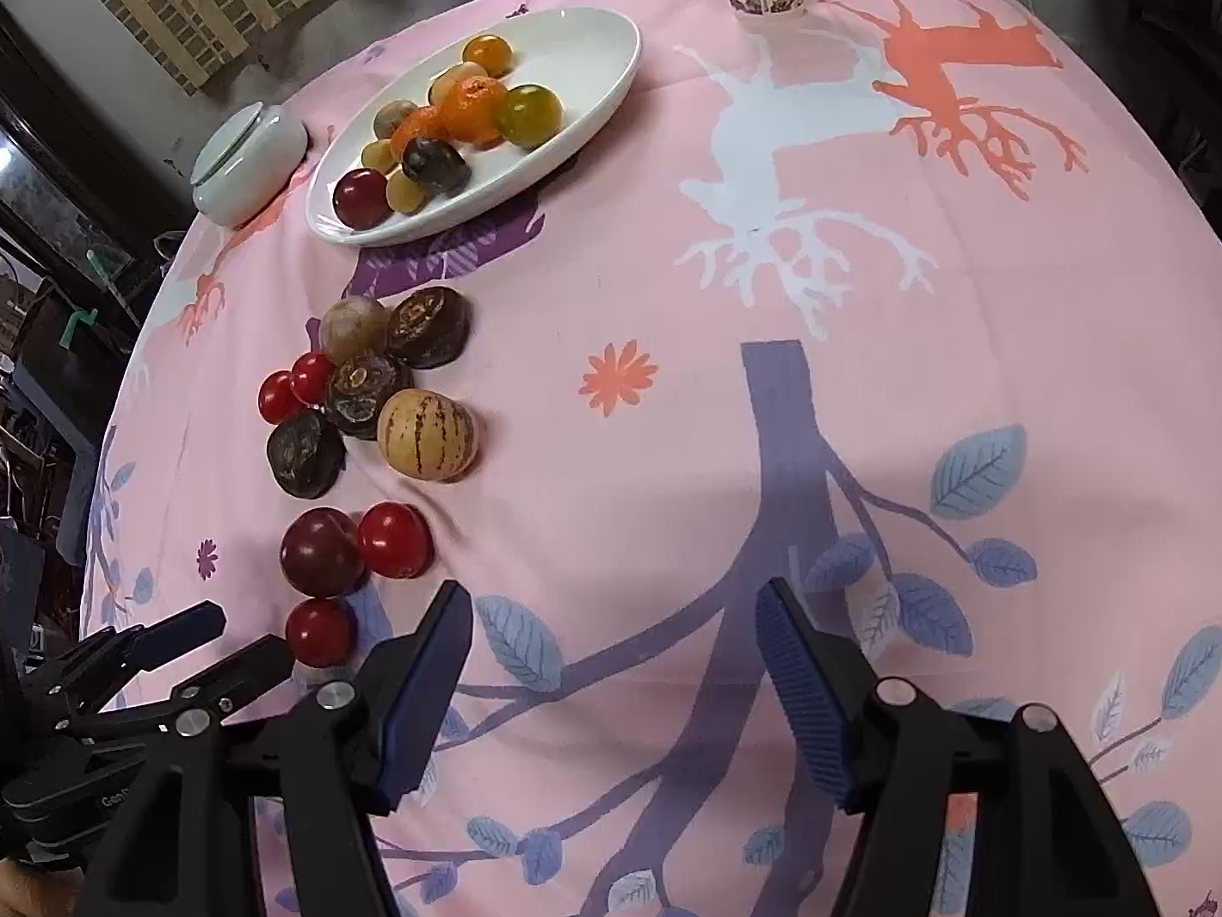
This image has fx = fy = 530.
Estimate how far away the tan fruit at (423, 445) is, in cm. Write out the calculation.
Physical span ≈ 3.4 cm
Edges: (413, 477), (441, 395)
Apparent span = √((441 − 413)² + (477 − 395)²) = 87 px
Depth = focal length × physical span ÷ apparent span = 530 × 3.4 ÷ 87 = 20.7 cm
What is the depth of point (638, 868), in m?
0.143
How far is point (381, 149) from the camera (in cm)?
30.3
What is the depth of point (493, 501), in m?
0.209
